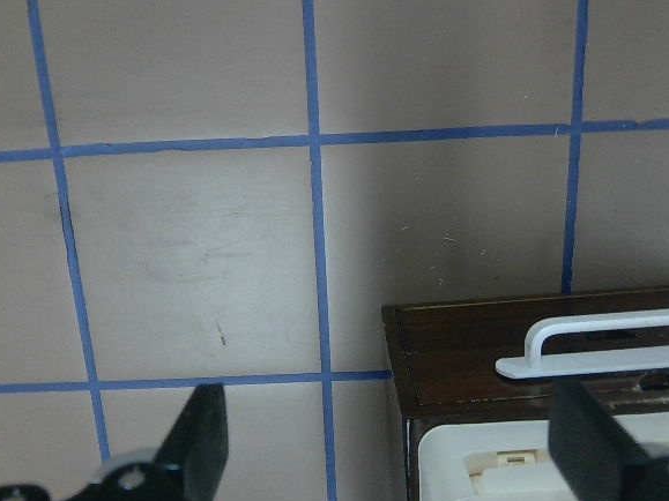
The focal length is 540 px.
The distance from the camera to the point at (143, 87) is 491 mm.
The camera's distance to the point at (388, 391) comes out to 499 mm.
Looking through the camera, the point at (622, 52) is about 474 mm away.
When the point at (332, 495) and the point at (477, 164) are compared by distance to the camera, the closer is the point at (477, 164).
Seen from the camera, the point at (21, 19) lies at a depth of 481 mm.
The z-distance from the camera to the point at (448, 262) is 519 mm.
